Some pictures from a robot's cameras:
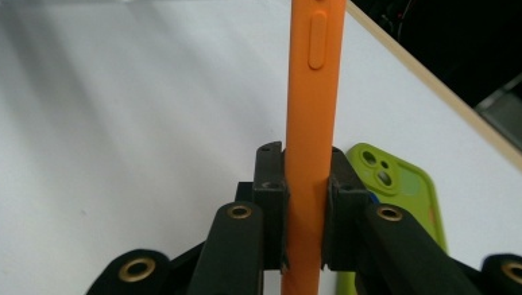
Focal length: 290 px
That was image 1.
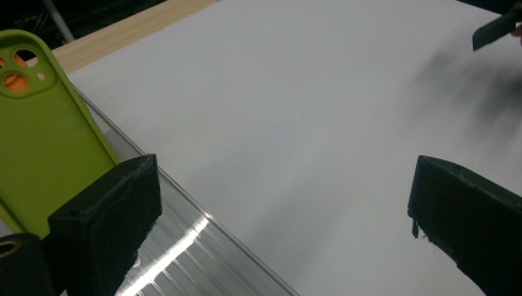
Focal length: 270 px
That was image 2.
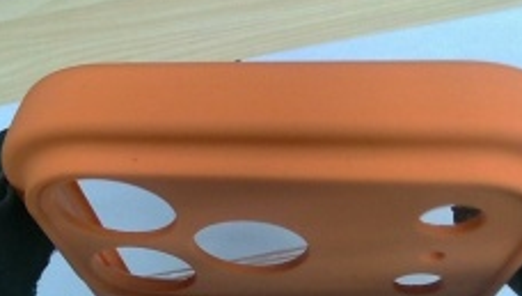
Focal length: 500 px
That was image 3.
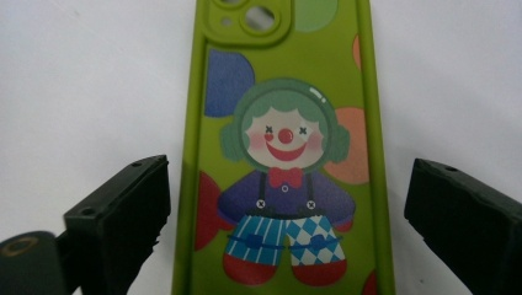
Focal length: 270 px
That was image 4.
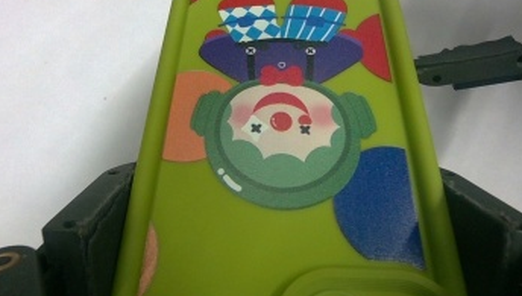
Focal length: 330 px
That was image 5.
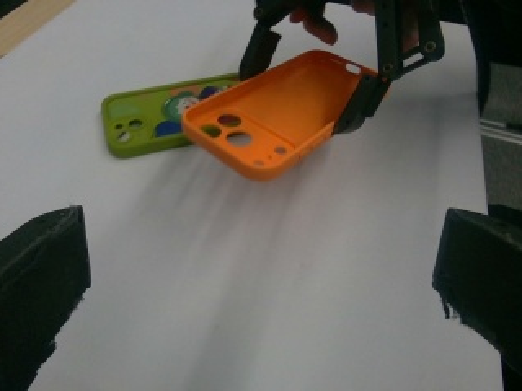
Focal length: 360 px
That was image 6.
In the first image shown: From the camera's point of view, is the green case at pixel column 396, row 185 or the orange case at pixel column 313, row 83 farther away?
The green case
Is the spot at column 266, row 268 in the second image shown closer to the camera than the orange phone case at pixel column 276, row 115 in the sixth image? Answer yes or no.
Yes
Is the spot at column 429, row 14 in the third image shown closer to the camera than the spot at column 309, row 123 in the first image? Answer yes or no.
No
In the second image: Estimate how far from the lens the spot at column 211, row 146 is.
0.265 metres
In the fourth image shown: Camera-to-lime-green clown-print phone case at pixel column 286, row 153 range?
0.100 metres
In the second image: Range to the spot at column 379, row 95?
0.314 metres
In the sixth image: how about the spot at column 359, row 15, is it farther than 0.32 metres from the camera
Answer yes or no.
Yes
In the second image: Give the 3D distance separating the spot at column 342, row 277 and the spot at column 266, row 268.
0.058 metres
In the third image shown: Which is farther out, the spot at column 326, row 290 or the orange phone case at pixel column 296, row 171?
The spot at column 326, row 290
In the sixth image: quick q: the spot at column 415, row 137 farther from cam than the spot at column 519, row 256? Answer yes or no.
Yes
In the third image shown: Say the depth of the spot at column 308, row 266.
0.078 metres
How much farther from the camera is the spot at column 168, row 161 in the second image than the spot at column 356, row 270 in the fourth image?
0.162 metres
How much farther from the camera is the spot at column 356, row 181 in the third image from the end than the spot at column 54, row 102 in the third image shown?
0.037 metres
